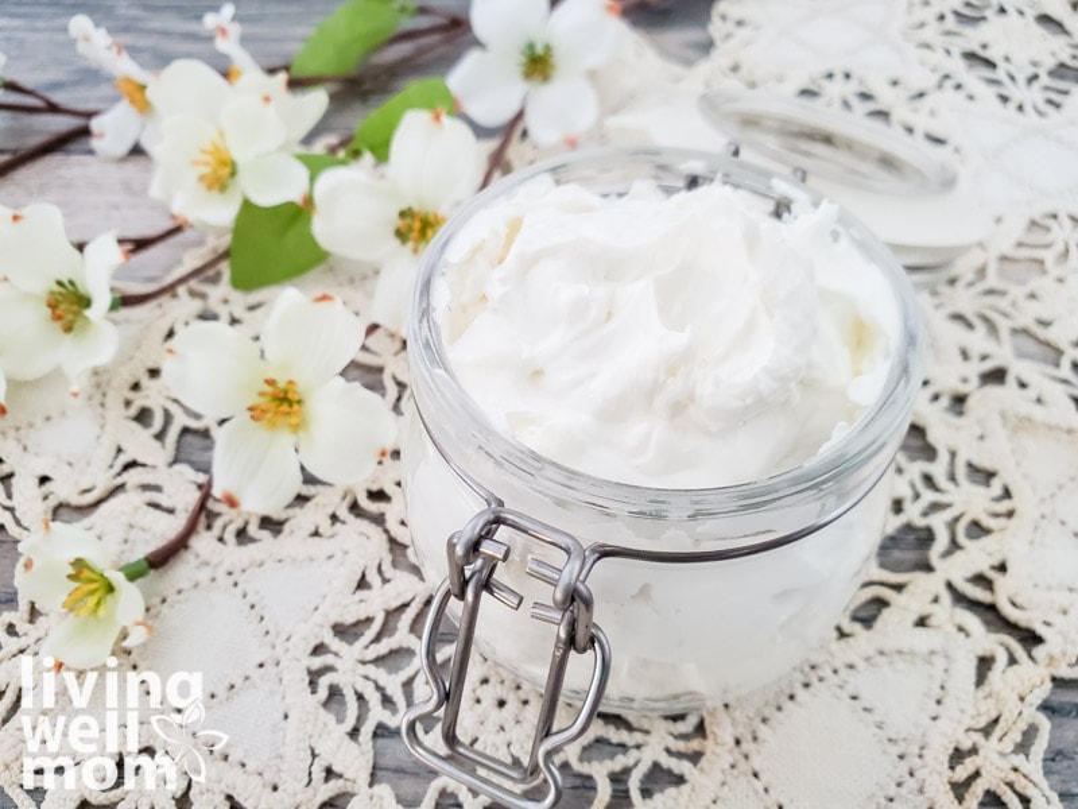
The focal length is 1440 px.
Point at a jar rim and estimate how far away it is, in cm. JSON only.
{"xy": [642, 495], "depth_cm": 25.4}
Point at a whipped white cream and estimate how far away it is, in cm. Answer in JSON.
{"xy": [664, 331], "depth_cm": 27.0}
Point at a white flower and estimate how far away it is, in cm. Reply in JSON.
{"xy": [280, 401], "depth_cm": 32.9}
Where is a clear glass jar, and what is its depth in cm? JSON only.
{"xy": [737, 525], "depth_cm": 25.9}
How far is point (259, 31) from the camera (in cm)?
45.8
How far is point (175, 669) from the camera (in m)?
0.31
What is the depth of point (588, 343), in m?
0.27
